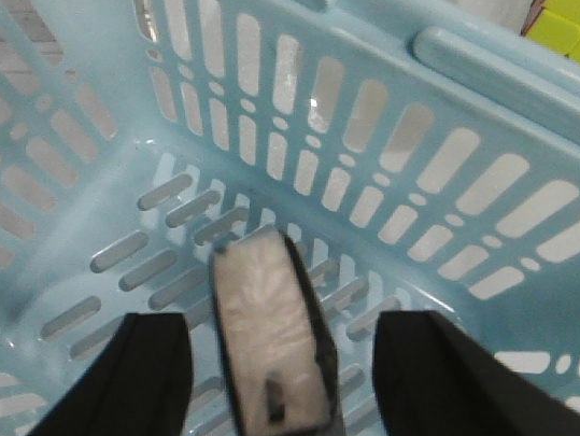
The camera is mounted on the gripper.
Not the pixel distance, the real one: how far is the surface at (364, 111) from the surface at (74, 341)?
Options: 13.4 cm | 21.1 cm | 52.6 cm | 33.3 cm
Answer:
21.1 cm
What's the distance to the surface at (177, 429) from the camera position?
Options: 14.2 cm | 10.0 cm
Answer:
10.0 cm
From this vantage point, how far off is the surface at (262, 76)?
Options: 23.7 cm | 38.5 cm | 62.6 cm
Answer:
23.7 cm
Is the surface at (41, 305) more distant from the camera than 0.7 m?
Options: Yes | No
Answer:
No
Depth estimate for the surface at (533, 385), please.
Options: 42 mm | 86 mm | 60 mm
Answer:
86 mm
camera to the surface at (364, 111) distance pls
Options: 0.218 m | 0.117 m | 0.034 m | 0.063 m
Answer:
0.218 m
